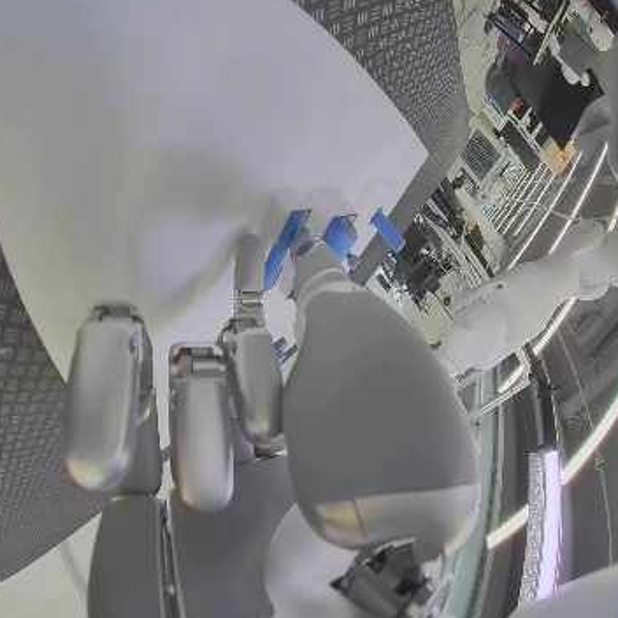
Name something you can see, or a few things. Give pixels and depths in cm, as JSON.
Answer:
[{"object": "board", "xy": [158, 127], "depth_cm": 5.3}]

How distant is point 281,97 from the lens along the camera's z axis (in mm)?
79

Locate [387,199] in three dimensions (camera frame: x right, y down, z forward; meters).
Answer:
(0.095, -0.105, 0.266)

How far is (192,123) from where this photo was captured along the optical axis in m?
0.06

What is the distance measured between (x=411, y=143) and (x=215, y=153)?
0.22 meters

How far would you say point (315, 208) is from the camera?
13.6 centimetres

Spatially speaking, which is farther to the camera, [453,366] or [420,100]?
[453,366]

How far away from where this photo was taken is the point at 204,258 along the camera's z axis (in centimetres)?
10.7

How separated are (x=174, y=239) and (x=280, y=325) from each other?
20.6 centimetres

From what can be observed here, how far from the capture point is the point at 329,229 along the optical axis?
0.15 m

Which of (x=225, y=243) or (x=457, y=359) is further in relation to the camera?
(x=457, y=359)

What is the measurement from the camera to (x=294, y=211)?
0.12 metres

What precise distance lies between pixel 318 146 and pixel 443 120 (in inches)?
9.81

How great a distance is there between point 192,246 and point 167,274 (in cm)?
1.5

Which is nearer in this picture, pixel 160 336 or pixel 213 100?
pixel 213 100

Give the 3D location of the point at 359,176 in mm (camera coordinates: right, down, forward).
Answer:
(40, -84, 174)

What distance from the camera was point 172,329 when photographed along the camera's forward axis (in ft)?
0.40

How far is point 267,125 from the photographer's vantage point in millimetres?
84
